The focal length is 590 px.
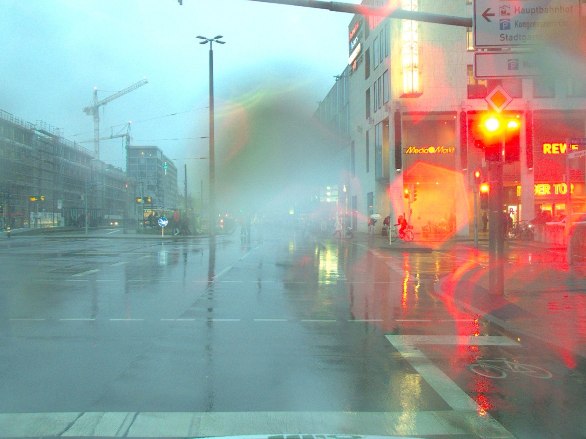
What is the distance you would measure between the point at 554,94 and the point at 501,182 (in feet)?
29.1

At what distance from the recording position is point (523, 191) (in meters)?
46.4

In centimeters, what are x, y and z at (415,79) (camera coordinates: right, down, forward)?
(239, -260, 1158)

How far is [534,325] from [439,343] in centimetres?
186

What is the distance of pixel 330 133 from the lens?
57138 mm

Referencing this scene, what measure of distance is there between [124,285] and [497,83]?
31986mm

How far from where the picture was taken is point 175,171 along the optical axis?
39.8 metres

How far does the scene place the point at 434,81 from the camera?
1160 cm

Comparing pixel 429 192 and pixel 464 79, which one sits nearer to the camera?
pixel 464 79

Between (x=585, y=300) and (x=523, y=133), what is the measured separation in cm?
3894

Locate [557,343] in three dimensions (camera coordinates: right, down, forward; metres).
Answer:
(3.09, 1.38, 6.95)

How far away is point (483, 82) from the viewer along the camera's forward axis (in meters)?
11.4

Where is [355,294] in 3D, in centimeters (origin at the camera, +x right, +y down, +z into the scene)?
(602, 688, 5720)

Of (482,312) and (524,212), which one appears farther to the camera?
(524,212)

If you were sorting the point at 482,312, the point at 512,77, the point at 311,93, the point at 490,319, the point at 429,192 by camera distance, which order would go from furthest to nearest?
the point at 311,93 > the point at 429,192 > the point at 512,77 > the point at 482,312 > the point at 490,319

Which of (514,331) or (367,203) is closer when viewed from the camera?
(514,331)

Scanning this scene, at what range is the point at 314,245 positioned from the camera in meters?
62.5

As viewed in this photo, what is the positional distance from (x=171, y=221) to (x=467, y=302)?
103 feet

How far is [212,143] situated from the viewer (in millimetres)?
46156

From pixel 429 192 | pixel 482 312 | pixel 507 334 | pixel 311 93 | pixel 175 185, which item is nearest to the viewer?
pixel 507 334

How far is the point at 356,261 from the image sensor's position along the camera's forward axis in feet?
188

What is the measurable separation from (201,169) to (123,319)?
105 feet

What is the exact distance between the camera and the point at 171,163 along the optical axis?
130 ft
